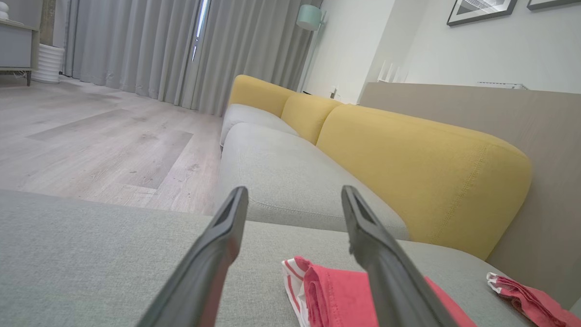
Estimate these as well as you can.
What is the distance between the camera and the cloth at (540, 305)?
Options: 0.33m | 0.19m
0.33m
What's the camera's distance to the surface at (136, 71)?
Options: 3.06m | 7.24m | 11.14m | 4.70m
3.06m
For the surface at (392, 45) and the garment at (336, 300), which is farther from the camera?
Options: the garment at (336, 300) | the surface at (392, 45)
the surface at (392, 45)
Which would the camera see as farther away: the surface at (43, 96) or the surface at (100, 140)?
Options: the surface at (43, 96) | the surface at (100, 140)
the surface at (43, 96)
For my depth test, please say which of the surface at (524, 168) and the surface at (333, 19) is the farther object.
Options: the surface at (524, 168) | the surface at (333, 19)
the surface at (333, 19)
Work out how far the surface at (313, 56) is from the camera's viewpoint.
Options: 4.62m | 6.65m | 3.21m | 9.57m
3.21m
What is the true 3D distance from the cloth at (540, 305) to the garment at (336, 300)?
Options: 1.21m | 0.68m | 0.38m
0.38m
